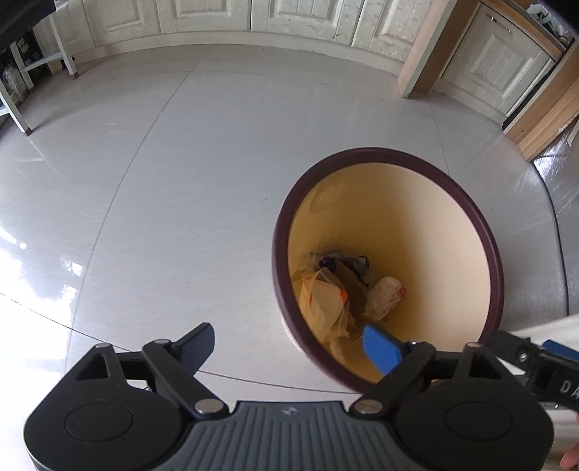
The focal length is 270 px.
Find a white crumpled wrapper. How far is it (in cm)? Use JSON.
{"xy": [385, 296], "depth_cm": 40.9}
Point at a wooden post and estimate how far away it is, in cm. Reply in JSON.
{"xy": [419, 54], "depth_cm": 54.3}
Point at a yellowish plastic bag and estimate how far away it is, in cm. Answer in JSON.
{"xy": [326, 300], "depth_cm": 37.4}
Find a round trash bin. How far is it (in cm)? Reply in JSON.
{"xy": [481, 232], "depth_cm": 24.5}
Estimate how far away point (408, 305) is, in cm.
39.6
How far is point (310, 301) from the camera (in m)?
0.366
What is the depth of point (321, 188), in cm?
25.8
